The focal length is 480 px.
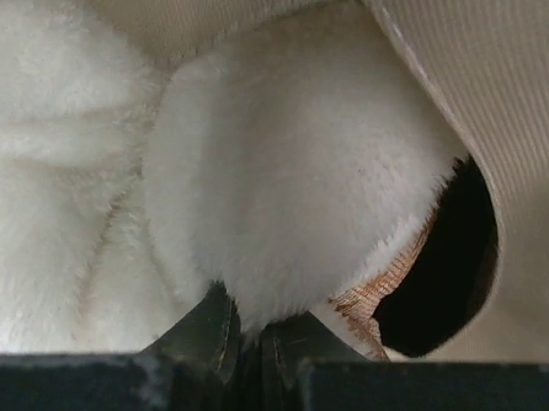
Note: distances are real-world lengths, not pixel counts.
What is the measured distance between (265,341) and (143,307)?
0.066m

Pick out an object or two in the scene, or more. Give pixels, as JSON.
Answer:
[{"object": "cushion", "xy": [299, 166]}]

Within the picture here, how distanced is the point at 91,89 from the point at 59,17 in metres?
0.021

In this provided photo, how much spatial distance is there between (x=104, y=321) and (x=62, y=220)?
0.034 meters

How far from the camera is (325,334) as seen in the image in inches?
3.51

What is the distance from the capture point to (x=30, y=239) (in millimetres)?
144

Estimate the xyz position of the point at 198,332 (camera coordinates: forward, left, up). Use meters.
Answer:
(0.089, 0.014, -0.024)

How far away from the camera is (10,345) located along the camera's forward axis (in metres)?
0.142

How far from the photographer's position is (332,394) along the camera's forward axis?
0.109 feet

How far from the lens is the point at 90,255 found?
148mm

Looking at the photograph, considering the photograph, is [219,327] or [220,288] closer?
[219,327]

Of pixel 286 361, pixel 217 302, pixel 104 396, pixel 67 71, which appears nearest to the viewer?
pixel 104 396

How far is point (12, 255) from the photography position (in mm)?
143

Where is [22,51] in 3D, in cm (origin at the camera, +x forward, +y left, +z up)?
(13.1, 7.0, 4.3)

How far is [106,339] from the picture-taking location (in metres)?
0.144

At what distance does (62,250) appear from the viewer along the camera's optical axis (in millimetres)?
146

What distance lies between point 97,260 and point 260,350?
0.082 m
